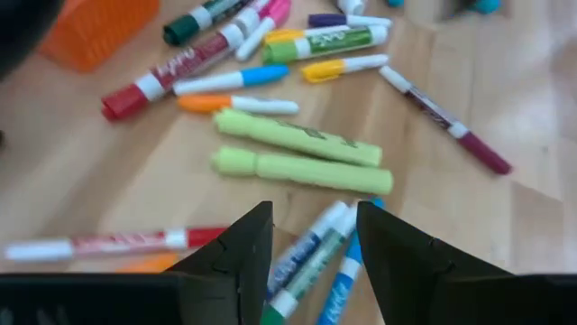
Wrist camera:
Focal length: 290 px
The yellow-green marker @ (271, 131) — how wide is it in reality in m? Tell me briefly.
Looks like 0.016 m.
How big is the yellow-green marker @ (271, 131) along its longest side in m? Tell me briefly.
Somewhere around 0.119 m.
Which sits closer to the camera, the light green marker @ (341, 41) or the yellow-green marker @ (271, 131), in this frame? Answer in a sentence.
Pretty sure it's the yellow-green marker.
